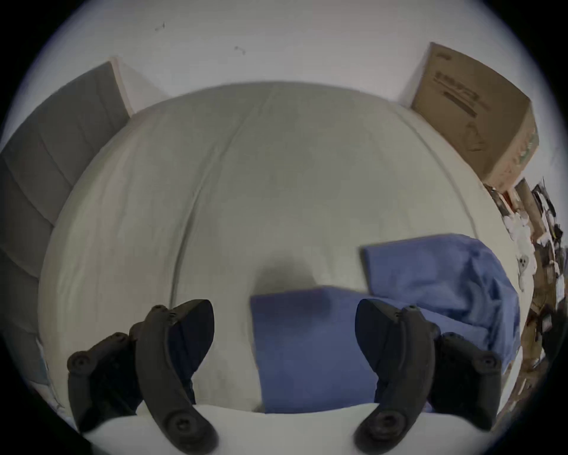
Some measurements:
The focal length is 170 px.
From the viewpoint of this photo, the spot at (x=363, y=315) is 0.091 m away.
In camera coordinates, the spot at (x=243, y=245) has a depth of 0.159 m.
Of the spot at (x=188, y=165) and the spot at (x=143, y=279), the more distant from the viewpoint is the spot at (x=188, y=165).
When the spot at (x=299, y=149) and the spot at (x=142, y=256) are compared by camera distance, the farther is the spot at (x=299, y=149).
The camera's distance to the spot at (x=362, y=262) comes out to 0.155 m.
